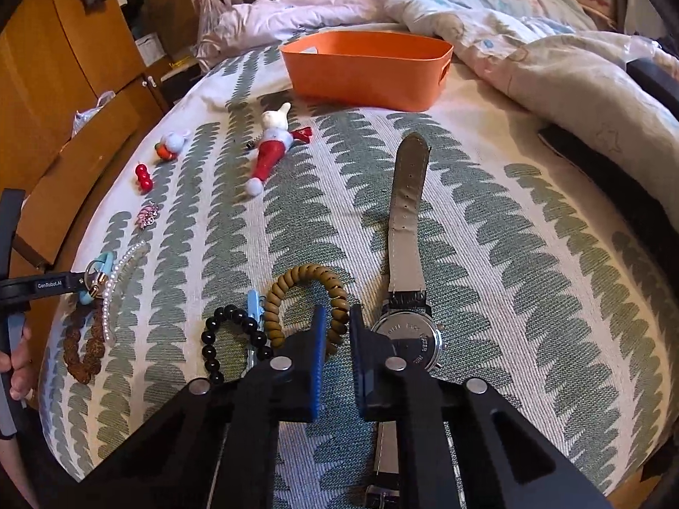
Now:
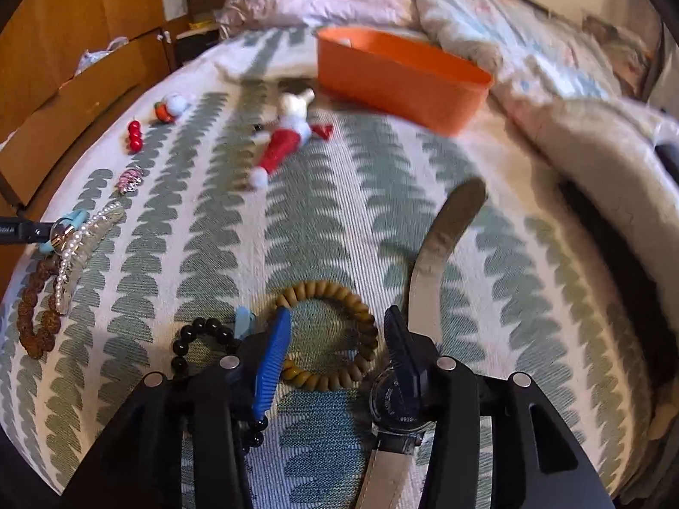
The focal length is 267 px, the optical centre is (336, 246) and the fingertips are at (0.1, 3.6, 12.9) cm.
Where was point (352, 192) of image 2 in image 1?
[333, 179]
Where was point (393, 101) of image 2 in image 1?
[363, 92]
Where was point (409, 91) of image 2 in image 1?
[377, 80]
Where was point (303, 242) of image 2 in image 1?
[297, 228]
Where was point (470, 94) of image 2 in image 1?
[434, 67]
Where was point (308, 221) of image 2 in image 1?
[299, 211]
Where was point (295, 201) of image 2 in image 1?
[287, 198]
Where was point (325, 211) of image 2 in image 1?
[312, 199]
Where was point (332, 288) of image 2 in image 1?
[311, 269]
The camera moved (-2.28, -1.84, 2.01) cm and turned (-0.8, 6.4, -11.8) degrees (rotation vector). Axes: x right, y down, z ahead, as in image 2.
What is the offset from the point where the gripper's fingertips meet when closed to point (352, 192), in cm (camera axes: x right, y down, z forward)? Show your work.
In image 1: (333, 179)
Lens distortion: small
Without the rotation = (333, 179) rotated by (0.8, -6.4, 11.8) degrees = (317, 172)
Shift in x = 317 - 352 = -35 px
Pixels from centre = 317 - 336 = -19 px
Depth = (focal length * move right - pixels from centre * move ahead) / shift = (267 * (-2.28) - (-19) * 2.01) / (-35) = (-608.76 - (-38.19)) / (-35) = -570.57 / (-35) = 16.3 cm
Right of the camera = (x - centre x) * depth / focal length = (352 - 336) * 16.3 / 267 = 1.0 cm
Down from the camera = (y - centre y) * depth / focal length = (192 - 246) * 16.3 / 267 = -3.3 cm
Offset = (right, down, depth) - fingertips = (1.0, -3.3, 16.3) - (0.1, 3.6, 12.9) = (0.9, -6.9, 3.4) cm
Between the fingers? no
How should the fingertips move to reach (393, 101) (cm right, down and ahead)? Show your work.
In image 1: (363, 92)
Lens distortion: large, but it has little effect on this depth
Without the rotation = (363, 92) rotated by (0.8, -6.4, 11.8) degrees = (365, 95)
Shift in x = 365 - 393 = -28 px
Pixels from centre = 365 - 336 = 29 px
Depth = (focal length * move right - pixels from centre * move ahead) / shift = (267 * (-2.28) - 29 * 2.01) / (-28) = (-608.76 - 58.29) / (-28) = -667.05 / (-28) = 23.8 cm
Right of the camera: about 5.8 cm
Down from the camera: about -14.8 cm
Offset = (right, down, depth) - fingertips = (5.8, -14.8, 23.8) - (0.1, 3.6, 12.9) = (5.7, -18.4, 10.9) cm
Between the fingers? no
